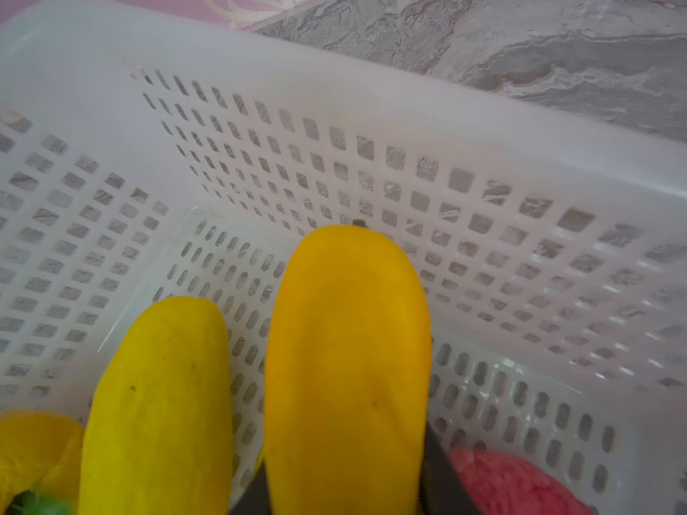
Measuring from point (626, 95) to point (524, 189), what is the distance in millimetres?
182

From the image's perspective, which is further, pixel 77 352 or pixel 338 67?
pixel 77 352

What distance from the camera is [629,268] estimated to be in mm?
77

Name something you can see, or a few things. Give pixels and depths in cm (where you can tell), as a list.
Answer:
- basket [387,111]: 8.1 cm
- orange-yellow fruit [342,357]

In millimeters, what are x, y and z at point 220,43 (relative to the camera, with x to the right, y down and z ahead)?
(-42, -68, 99)

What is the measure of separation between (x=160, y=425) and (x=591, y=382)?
0.188 meters

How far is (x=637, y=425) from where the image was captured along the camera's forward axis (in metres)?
0.128

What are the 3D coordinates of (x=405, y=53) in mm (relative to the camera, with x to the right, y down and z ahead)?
(49, -147, 217)

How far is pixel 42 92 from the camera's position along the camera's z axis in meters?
0.136

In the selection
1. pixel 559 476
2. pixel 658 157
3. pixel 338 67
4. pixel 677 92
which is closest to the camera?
pixel 658 157

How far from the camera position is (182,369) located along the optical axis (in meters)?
0.129

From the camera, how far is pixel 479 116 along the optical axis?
0.236 feet

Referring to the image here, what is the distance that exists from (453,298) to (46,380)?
0.747 ft

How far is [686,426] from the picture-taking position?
0.111 meters

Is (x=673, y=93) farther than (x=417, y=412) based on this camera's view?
Yes

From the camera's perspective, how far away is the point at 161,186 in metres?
0.186

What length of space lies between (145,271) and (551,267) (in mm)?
222

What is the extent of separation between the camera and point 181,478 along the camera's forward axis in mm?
118
